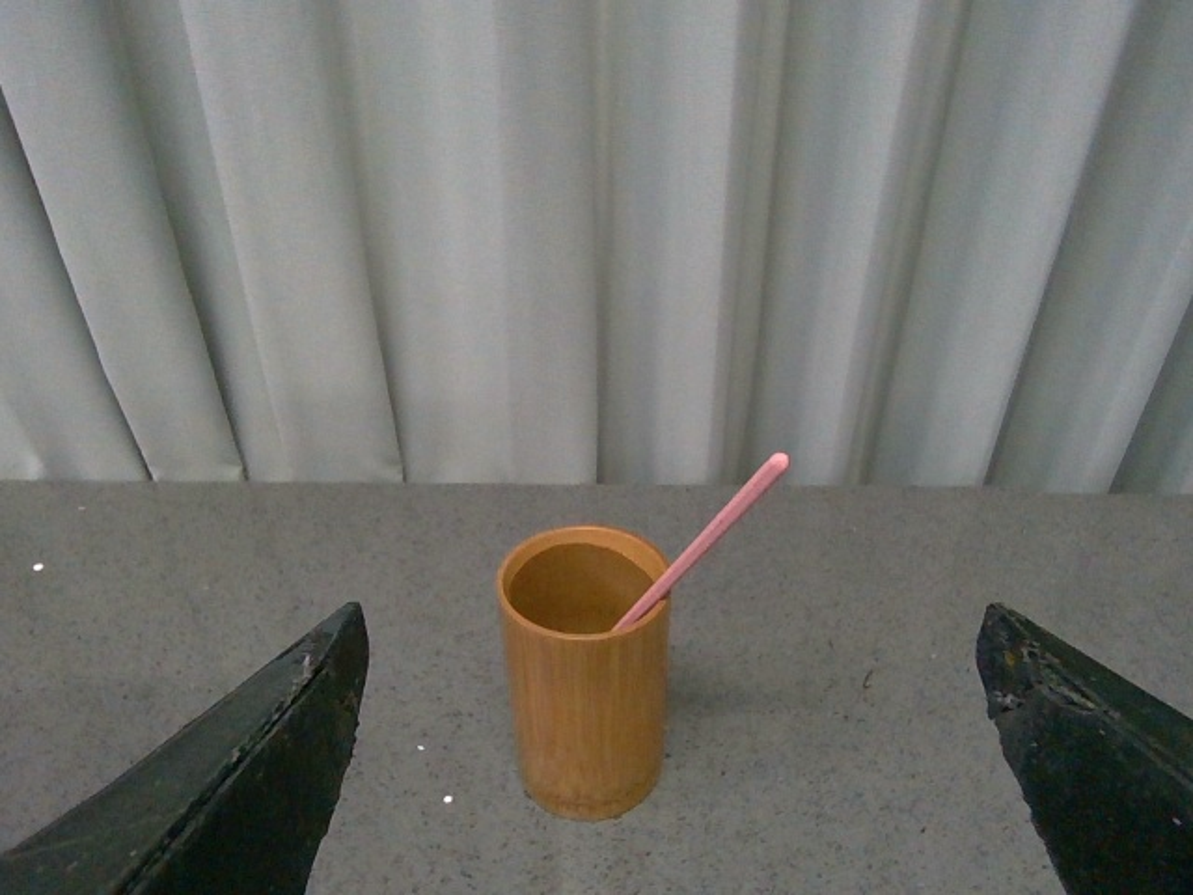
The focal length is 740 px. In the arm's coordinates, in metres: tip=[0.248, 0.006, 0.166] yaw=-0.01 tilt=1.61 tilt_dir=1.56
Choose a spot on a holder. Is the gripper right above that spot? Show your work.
Holder: pixel (584, 694)
Where the gripper would land: below the image
Error right in the image ≈ -0.020 m
Error up in the image ≈ 0.165 m
Image right, in the arm's axes = (cos(yaw), sin(yaw)) = (cos(-0.01), sin(-0.01)) = (1.000, -0.010)
Image up, in the arm's axes = (-sin(yaw), cos(yaw)) = (0.010, 1.000)
Move = error right · image right + error up · image up = -0.020 · (1.000, -0.010) + 0.165 · (0.010, 1.000) = (-0.018, 0.165) m
New position = tip + move = (0.248, 0.006) + (-0.018, 0.165) = (0.230, 0.171) m
Distance to move = √((-0.018)² + 0.165²) = 0.166 m
Lined up (within 0.02 m)? 0.166 ≥ 0.02, so no
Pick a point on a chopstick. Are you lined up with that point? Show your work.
Chopstick: pixel (709, 541)
Where the gripper would land: below the image
Error right in the image ≈ 0.034 m
Error up in the image ≈ 0.172 m
Image right, in the arm's axes = (cos(yaw), sin(yaw)) = (cos(-0.01), sin(-0.01)) = (1.000, -0.010)
Image up, in the arm's axes = (-sin(yaw), cos(yaw)) = (0.010, 1.000)
Move = error right · image right + error up · image up = 0.034 · (1.000, -0.010) + 0.172 · (0.010, 1.000) = (0.036, 0.172) m
New position = tip + move = (0.248, 0.006) + (0.036, 0.172) = (0.284, 0.178) m
Distance to move = √(0.036² + 0.172²) = 0.176 m
Lined up (within 0.02 m)? 0.176 ≥ 0.02, so no
